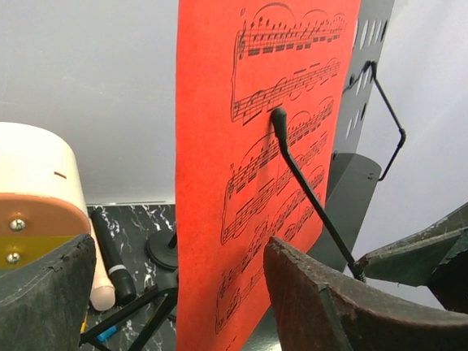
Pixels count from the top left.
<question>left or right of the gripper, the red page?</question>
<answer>Right, no doubt.</answer>
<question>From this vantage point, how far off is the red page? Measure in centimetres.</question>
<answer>Somewhere near 12.5 cm.</answer>
